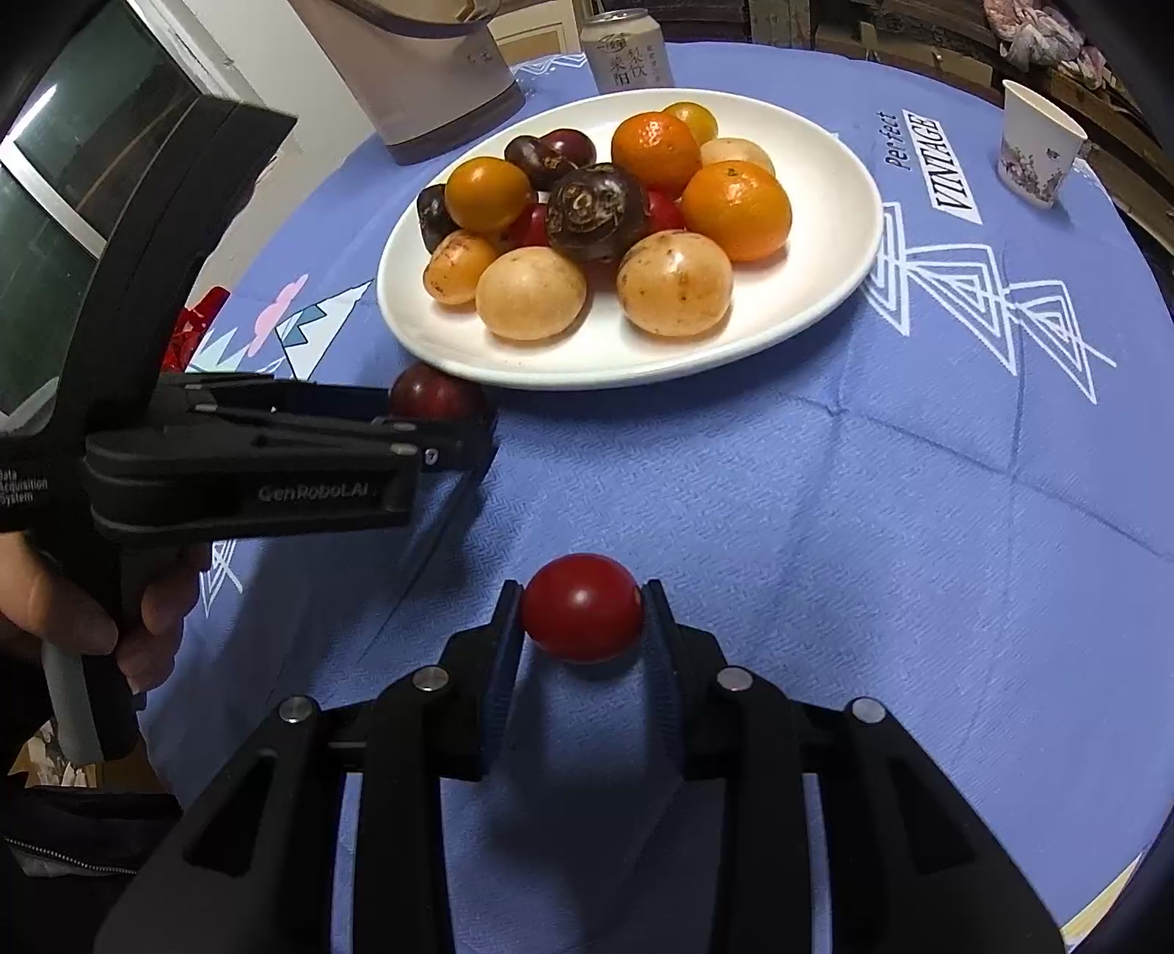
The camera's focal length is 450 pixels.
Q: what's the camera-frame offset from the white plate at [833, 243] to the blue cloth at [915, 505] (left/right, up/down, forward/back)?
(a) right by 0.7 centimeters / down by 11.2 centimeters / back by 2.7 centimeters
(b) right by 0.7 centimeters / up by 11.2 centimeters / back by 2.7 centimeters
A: a
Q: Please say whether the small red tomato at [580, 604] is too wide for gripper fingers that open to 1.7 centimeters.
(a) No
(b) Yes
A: b
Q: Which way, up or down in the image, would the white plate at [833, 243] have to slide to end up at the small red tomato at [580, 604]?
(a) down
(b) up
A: a
